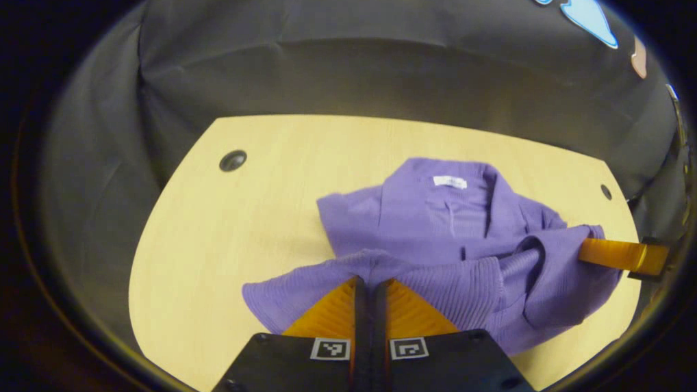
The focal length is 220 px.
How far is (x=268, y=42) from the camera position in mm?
281

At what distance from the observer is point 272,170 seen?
0.347 m

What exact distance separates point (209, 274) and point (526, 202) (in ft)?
1.575

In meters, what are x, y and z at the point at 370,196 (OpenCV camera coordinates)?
(0.028, 0.001, 0.283)

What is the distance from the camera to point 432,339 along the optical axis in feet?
0.211

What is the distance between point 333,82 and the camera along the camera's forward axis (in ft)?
1.182

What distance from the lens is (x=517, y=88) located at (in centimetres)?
27.5

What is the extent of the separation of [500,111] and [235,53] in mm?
567

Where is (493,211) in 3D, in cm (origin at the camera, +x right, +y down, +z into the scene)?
(19.9, 2.6, 25.3)

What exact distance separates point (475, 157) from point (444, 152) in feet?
0.207

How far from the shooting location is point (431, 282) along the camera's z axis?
13.7cm

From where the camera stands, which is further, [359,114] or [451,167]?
[359,114]

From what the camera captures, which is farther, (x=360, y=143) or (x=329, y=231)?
(x=360, y=143)

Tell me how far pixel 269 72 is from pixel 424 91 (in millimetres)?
304

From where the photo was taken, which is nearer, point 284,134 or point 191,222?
point 191,222

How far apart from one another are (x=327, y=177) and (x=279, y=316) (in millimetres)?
243

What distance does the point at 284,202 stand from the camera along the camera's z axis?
0.305 m

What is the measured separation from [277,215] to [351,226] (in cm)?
10.7

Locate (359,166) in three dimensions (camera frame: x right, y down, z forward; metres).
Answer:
(0.017, -0.053, 0.346)

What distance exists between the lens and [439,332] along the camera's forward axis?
7.4 centimetres

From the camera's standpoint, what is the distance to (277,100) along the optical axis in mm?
407
